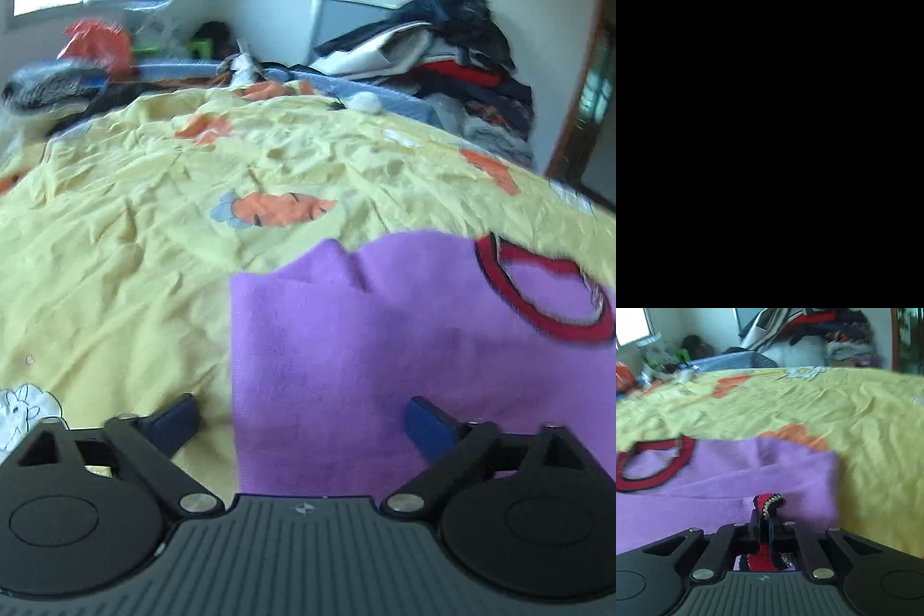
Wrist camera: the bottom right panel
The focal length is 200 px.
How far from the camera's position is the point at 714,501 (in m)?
0.183

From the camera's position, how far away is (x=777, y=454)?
0.219 metres

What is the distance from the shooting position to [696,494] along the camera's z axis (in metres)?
0.195

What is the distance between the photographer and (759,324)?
1.357 meters

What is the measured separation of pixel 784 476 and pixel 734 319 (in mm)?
2620

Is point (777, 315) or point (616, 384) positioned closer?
point (616, 384)

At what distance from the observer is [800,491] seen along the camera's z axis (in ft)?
0.553

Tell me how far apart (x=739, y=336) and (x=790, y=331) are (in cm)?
74.1

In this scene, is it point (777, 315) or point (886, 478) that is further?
point (777, 315)

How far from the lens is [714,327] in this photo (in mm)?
2212

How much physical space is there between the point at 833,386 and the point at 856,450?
0.648ft

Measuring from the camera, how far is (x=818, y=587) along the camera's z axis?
4.9 cm

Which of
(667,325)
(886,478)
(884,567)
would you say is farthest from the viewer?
(667,325)

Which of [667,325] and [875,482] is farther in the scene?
[667,325]

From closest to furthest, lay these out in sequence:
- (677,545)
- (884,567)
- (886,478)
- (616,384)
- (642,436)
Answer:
(884,567), (677,545), (886,478), (642,436), (616,384)

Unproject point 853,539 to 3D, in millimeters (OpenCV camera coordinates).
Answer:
(36, 33, 77)

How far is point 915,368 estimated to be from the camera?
8.136ft

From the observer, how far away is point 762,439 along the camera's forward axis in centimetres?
24.0

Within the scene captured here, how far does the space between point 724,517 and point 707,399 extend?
33.1cm

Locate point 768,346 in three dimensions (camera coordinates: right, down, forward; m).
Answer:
(-0.009, -1.028, 1.617)

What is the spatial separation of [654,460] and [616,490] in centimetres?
7.3

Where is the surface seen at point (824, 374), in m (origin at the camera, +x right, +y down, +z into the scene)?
(0.123, -0.198, 0.421)

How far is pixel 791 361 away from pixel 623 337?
1949mm
